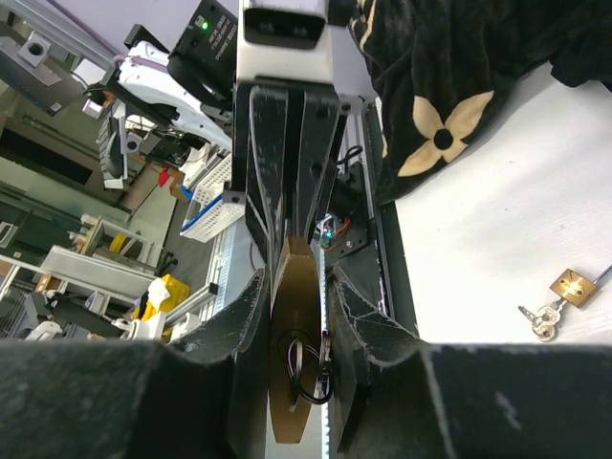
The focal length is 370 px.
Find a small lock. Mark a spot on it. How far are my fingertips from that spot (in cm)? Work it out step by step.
Where the fingertips would meet: at (301, 272), depth: about 14.9 cm
Small lock: at (572, 286), depth: about 34.9 cm
Forward = object depth - fingertip depth = 34.9 - 14.9 = 20.0 cm
Right of the fingertips: about 25.3 cm
Down from the fingertips: about 3.6 cm
Total distance = sqrt(forward^2 + right^2 + down^2) = sqrt(20.0^2 + 25.3^2 + 3.6^2) = 32.5 cm
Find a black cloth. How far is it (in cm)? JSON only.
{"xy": [447, 59], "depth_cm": 46.9}
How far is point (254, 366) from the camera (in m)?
0.09
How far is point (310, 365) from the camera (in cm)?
12.9
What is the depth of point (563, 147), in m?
0.42
